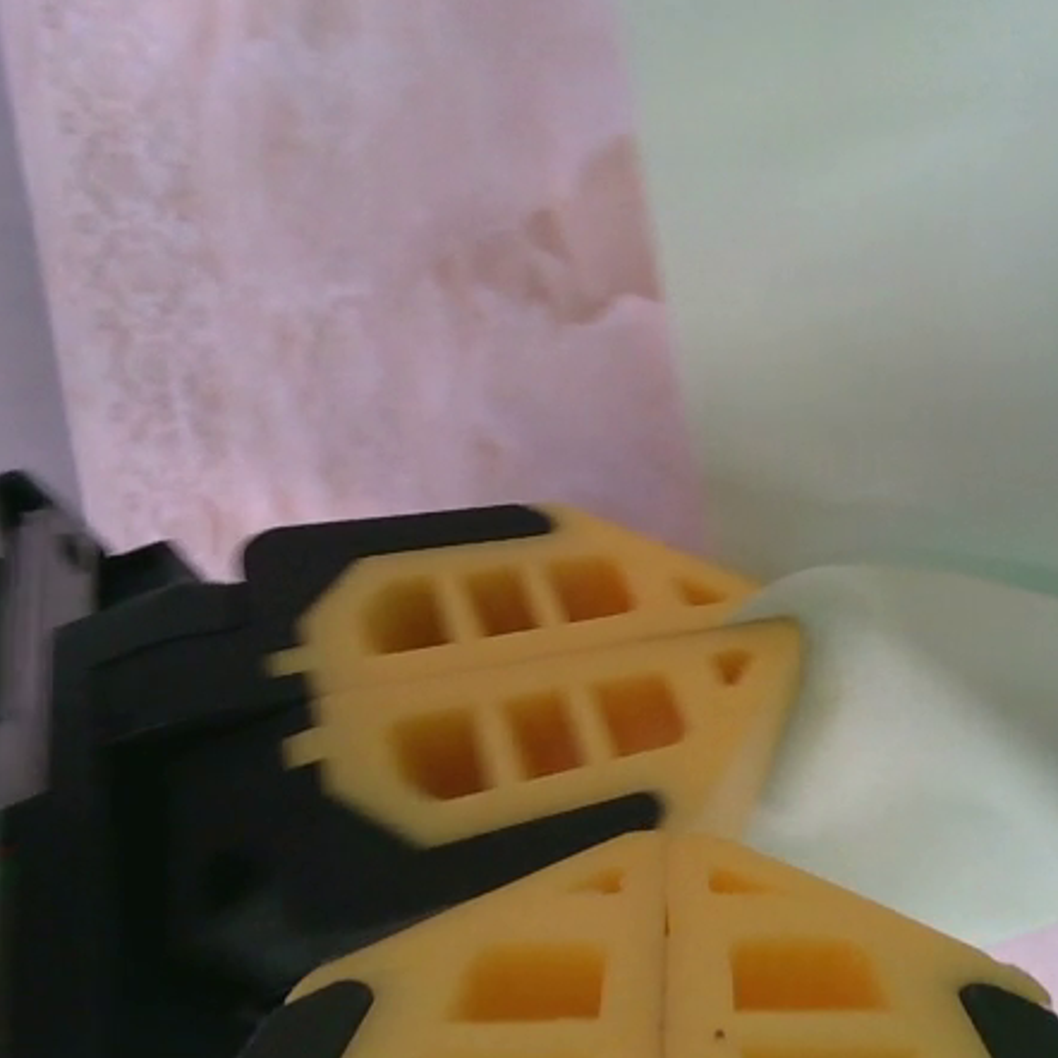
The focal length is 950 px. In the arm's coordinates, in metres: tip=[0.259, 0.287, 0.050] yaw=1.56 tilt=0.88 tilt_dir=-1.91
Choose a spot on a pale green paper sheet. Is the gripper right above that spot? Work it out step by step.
Pale green paper sheet: at (1044, 230)
Spot straight below the gripper: (901, 767)
Gap right in the image ≈ 0.014 m
Gap up in the image ≈ 0.063 m
Image right, in the arm's axes = (cos(yaw), sin(yaw)) = (cos(1.56), sin(1.56)) = (0.011, 1.000)
Image up, in the arm's axes = (-sin(yaw), cos(yaw)) = (-1.000, 0.011)
Move = gap right × image right + gap up × image up = 0.014 × (0.011, 1.000) + 0.063 × (-1.000, 0.011) = (-0.063, 0.015) m
Target = tip + move = (0.259, 0.287) + (-0.063, 0.015) = (0.196, 0.302) m
Distance to move = √((-0.063)² + 0.015²) = 0.065 m
Lined up (within 0.02 m)? 0.065 ≥ 0.02, so no
